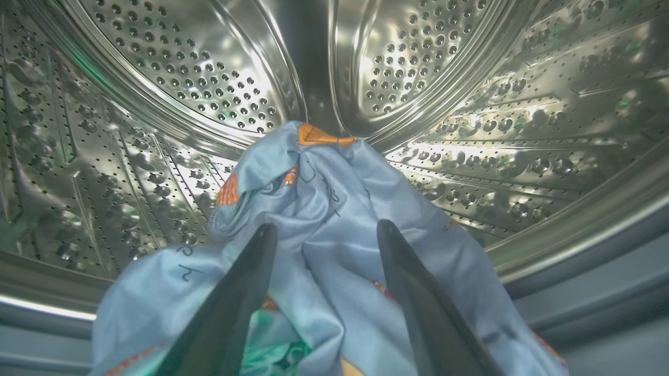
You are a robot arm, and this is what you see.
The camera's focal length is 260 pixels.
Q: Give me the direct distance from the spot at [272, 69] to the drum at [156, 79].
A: Close to 142 mm.
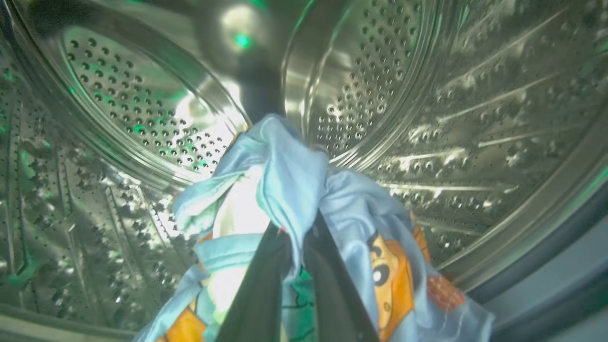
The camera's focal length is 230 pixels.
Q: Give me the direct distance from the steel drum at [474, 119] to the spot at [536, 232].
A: Close to 190 mm.
